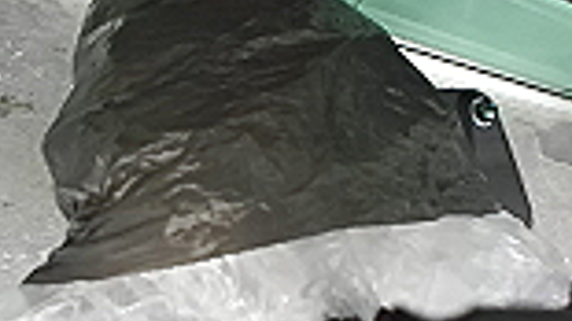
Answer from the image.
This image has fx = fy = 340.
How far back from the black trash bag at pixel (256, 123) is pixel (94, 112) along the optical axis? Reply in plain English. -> The distance from the camera to pixel (94, 112) exceeds that to the black trash bag at pixel (256, 123) by 0.024 meters.
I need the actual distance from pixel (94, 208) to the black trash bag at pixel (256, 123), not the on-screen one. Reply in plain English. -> In the real scene, pixel (94, 208) and the black trash bag at pixel (256, 123) are separated by 0.083 meters, point to point.
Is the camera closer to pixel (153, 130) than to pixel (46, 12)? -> Yes
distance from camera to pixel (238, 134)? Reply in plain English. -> From the look of it, pixel (238, 134) is 0.144 meters from the camera.
